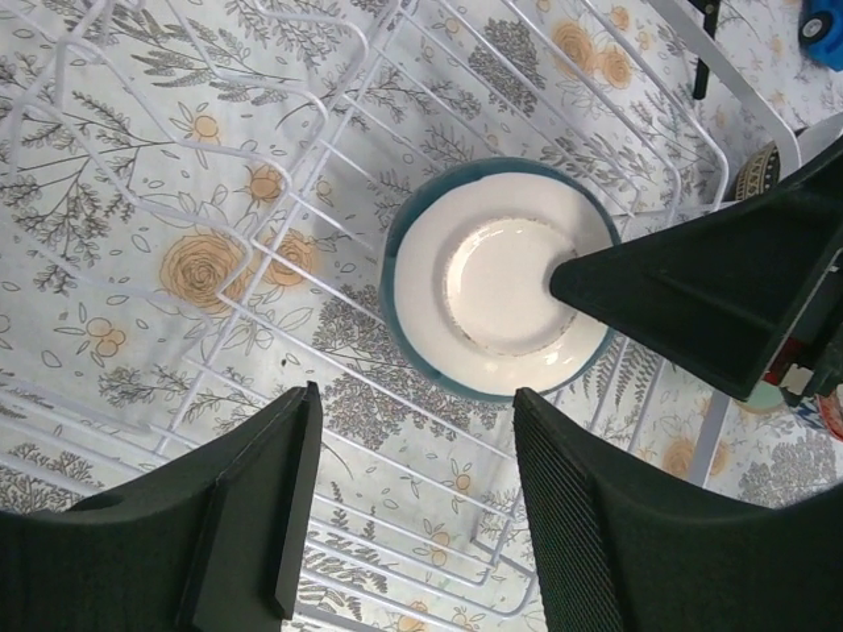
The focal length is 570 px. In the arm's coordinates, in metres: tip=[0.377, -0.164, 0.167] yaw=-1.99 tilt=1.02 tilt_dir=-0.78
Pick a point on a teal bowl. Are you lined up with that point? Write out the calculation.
Teal bowl: pixel (462, 174)
Going straight down, the gripper lands at: (265, 372)
Gap right in the picture ≈ 0.053 m
Gap up in the picture ≈ 0.082 m
Picture right, in the arm's axes = (cos(yaw), sin(yaw)) = (cos(-1.99), sin(-1.99)) = (-0.407, -0.913)
Picture up, in the arm's axes = (-sin(yaw), cos(yaw)) = (0.913, -0.407)
Move = gap right · picture right + gap up · picture up = 0.053 · (-0.407, -0.913) + 0.082 · (0.913, -0.407) = (0.053, -0.082) m
Target = tip + move = (0.377, -0.164) + (0.053, -0.082) = (0.430, -0.246) m
Distance to move = √(0.053² + (-0.082)²) = 0.098 m
Lined up (within 0.02 m)? 0.098 ≥ 0.02, so no
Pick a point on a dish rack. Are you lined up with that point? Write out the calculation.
Dish rack: pixel (36, 71)
Going straight down, the gripper lands at: (265, 372)
Gap right in the picture ≈ -0.101 m
Gap up in the picture ≈ 0.131 m
Picture right, in the arm's axes = (cos(yaw), sin(yaw)) = (cos(-1.99), sin(-1.99)) = (-0.407, -0.913)
Picture up, in the arm's axes = (-sin(yaw), cos(yaw)) = (0.913, -0.407)
Move = gap right · picture right + gap up · picture up = -0.101 · (-0.407, -0.913) + 0.131 · (0.913, -0.407) = (0.161, 0.039) m
Target = tip + move = (0.377, -0.164) + (0.161, 0.039) = (0.538, -0.125) m
Distance to move = √(0.161² + 0.039²) = 0.166 m
Lined up (within 0.02 m)? 0.166 ≥ 0.02, so no
